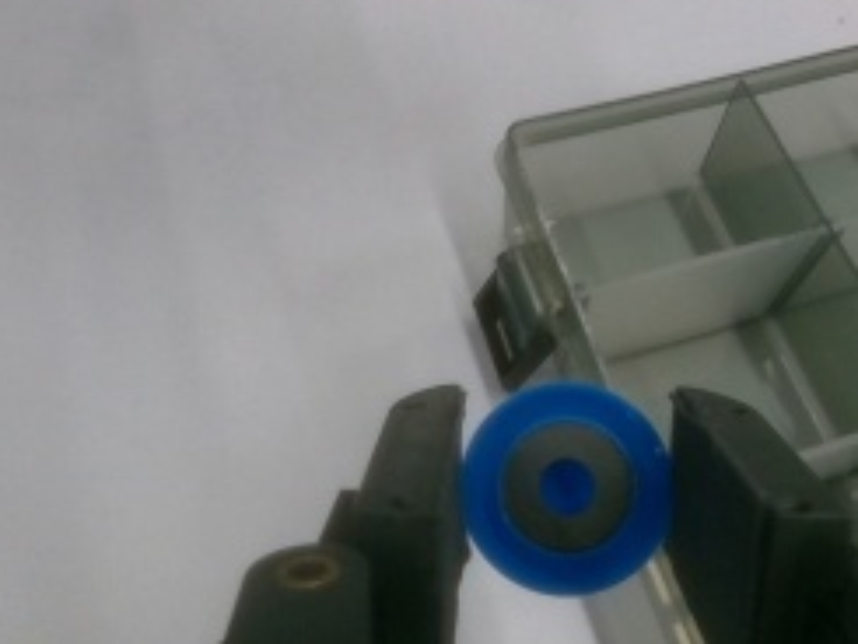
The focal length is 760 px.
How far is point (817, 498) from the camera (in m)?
0.069
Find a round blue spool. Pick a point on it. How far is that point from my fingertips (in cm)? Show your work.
Where the fingertips would meet: pixel (556, 439), depth: about 11.2 cm
Round blue spool: pixel (583, 407), depth: about 8.7 cm
Forward = object depth - fingertip depth = 8.7 - 11.2 = -2.5 cm
Right of the fingertips: about 0.1 cm
Down from the fingertips: about -0.5 cm
Straight-line distance = sqrt(forward^2 + right^2 + down^2) = sqrt((-2.5)^2 + 0.1^2 + (-0.5)^2) = 2.6 cm
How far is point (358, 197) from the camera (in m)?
0.222
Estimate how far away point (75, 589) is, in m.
0.175
